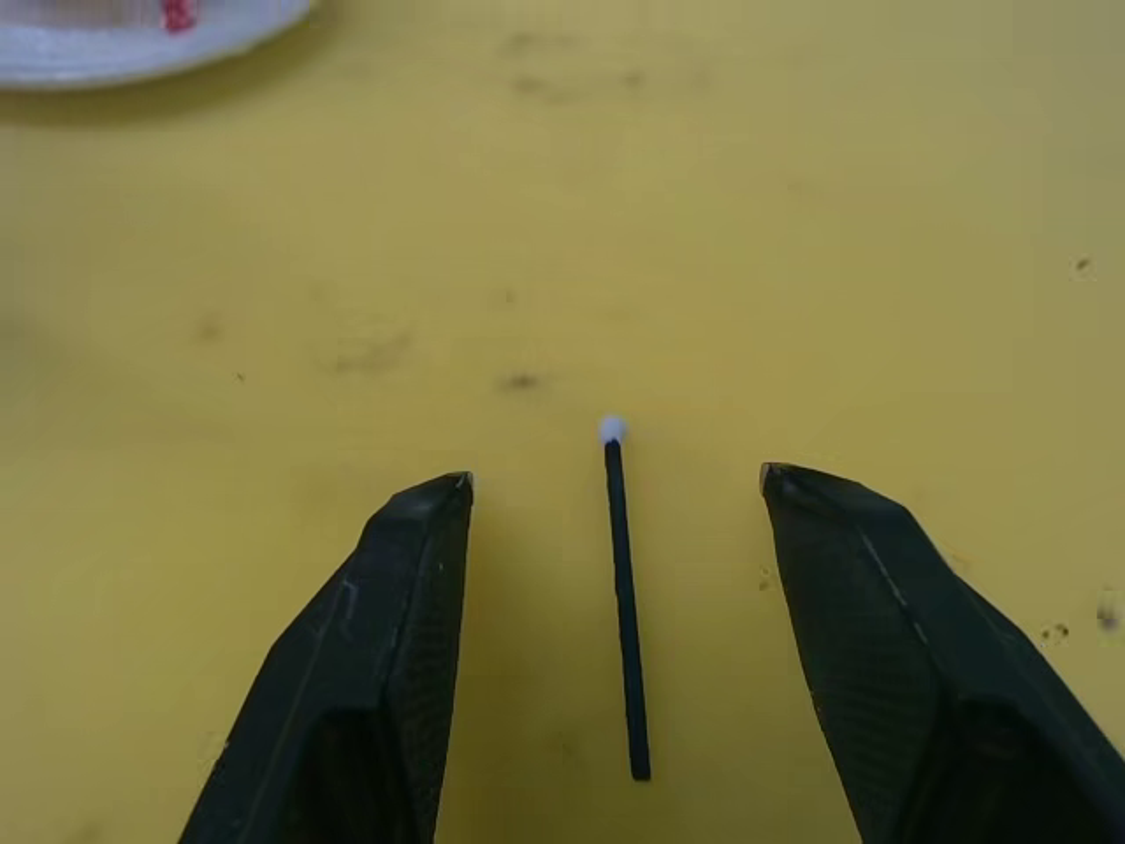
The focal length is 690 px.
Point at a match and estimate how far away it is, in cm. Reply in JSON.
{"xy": [626, 598], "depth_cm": 10.4}
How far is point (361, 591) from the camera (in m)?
0.071
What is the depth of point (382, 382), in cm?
12.6
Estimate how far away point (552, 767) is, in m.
0.090
